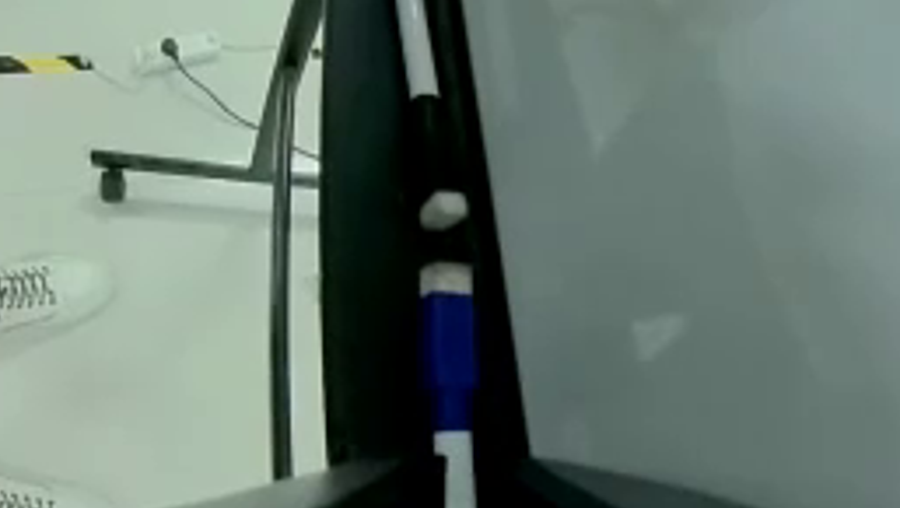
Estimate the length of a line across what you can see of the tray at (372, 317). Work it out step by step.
Real size: about 2.6 cm
Edges: (321, 133), (408, 132)
Size in pixels = sqrt((408 - 321)^2 + (133 - 132)^2) = 87 px
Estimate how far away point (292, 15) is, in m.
0.55
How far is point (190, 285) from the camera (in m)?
0.80
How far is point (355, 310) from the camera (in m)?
0.13
